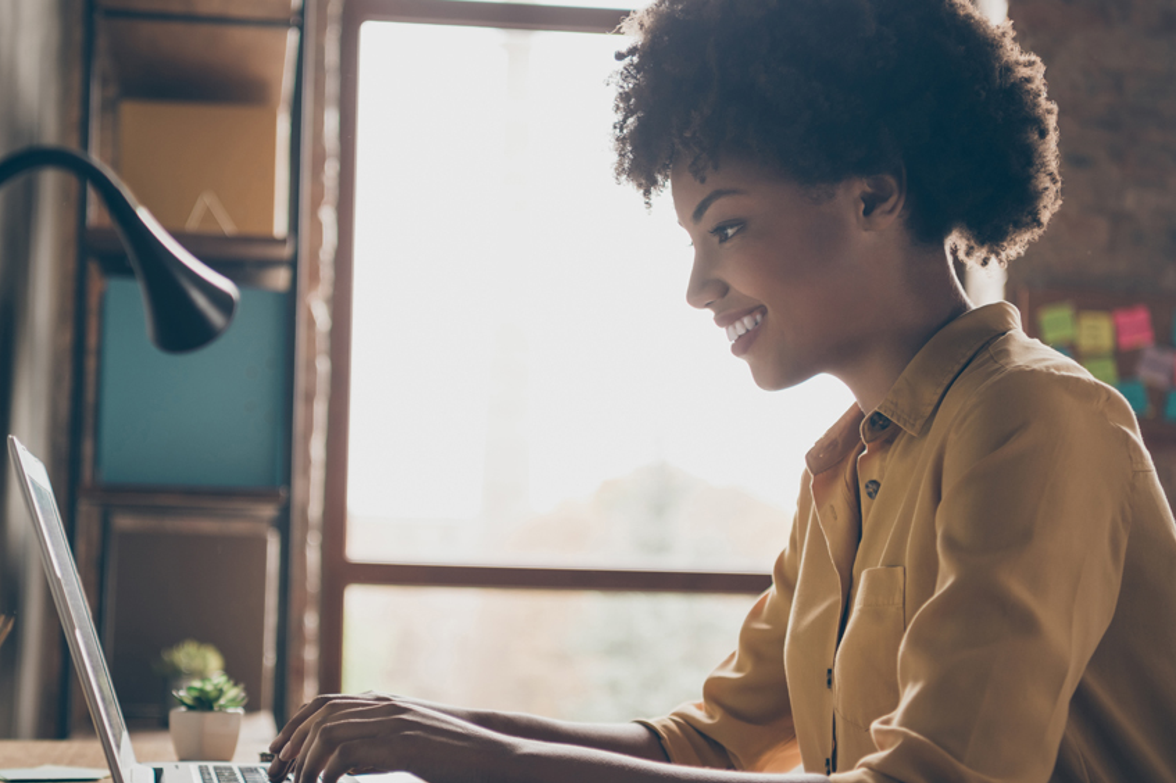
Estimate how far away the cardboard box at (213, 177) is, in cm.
210.7
